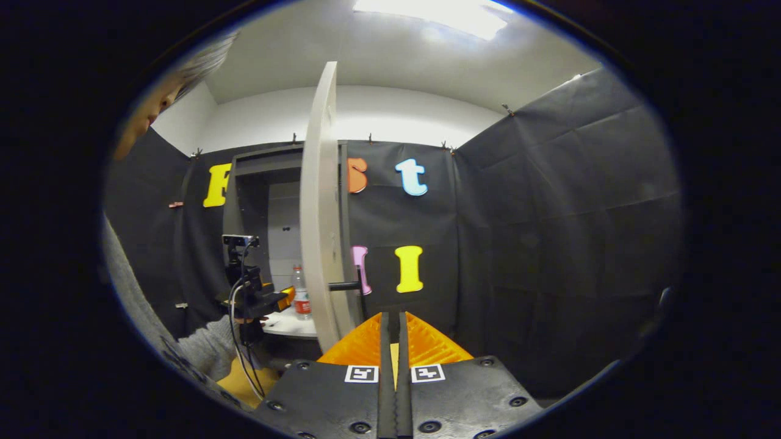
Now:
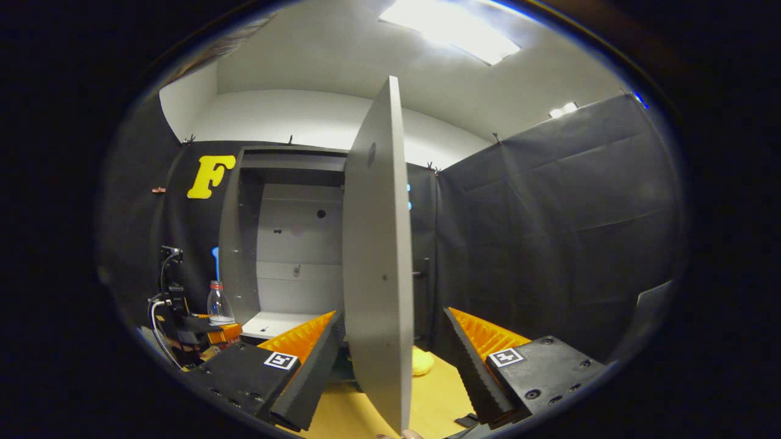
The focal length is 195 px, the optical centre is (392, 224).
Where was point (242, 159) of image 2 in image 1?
[235, 167]
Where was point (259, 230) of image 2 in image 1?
[269, 229]
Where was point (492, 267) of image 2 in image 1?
[516, 251]
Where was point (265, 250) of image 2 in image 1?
[275, 248]
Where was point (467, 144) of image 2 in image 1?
[483, 120]
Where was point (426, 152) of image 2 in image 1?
[441, 131]
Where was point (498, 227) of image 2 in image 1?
[520, 206]
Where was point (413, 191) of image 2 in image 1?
[429, 174]
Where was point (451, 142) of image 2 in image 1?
[466, 120]
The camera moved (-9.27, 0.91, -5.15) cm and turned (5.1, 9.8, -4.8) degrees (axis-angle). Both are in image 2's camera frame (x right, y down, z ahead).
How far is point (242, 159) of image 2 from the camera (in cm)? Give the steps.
Match in image 1: (235, 167)
Lens distortion: too large to triangulate
Estimated depth ≈ 43.9 cm
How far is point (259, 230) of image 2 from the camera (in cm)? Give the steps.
Match in image 1: (269, 229)
Lens distortion: too large to triangulate
Estimated depth ≈ 65.7 cm
